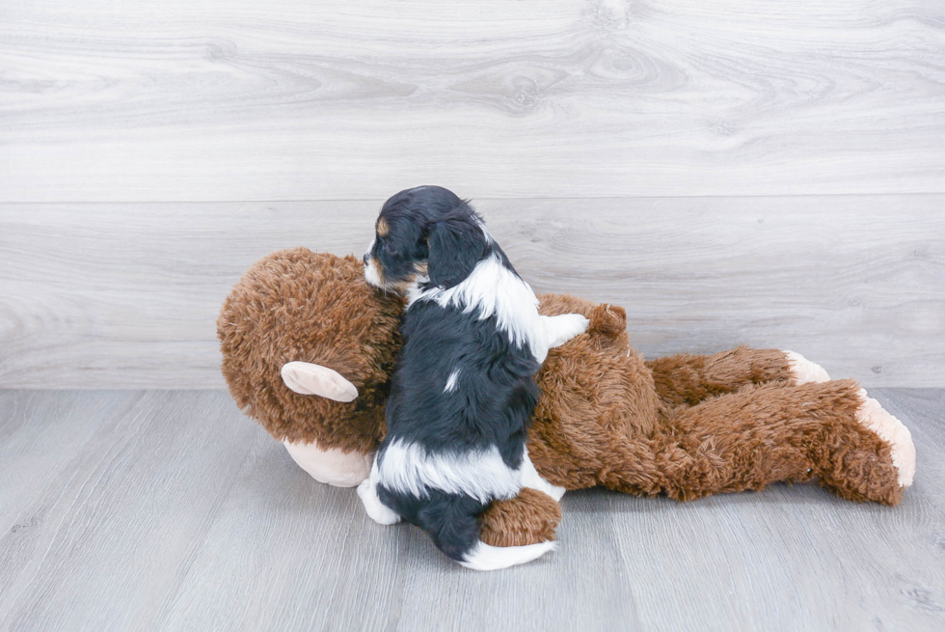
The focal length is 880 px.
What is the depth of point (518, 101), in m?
0.78
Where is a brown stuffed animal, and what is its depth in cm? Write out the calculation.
Pixel: (579, 412)
Edge pixels: (222, 349), (911, 460)
Size in pixels = sqrt((911 - 222)^2 + (460 - 349)^2) = 698 px
Real size: about 55.0 cm
Distance = focal length * real size / size in pixels = 880 * 55.0 / 698 = 69.3 cm
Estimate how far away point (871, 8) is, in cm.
76.2
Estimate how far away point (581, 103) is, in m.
0.78
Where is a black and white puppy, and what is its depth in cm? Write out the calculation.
Pixel: (456, 374)
Edge pixels: (445, 189), (468, 565)
Size in pixels = sqrt((468 - 445)^2 + (565 - 189)^2) = 377 px
Real size: about 27.2 cm
Distance = focal length * real size / size in pixels = 880 * 27.2 / 377 = 63.5 cm
